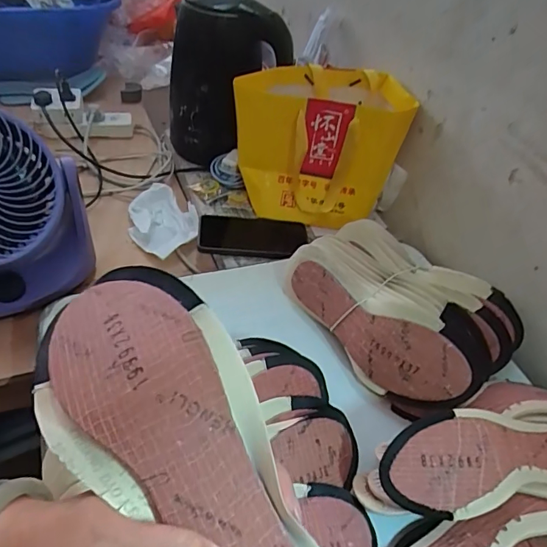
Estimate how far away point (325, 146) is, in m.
0.644
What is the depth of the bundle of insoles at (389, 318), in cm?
53.9
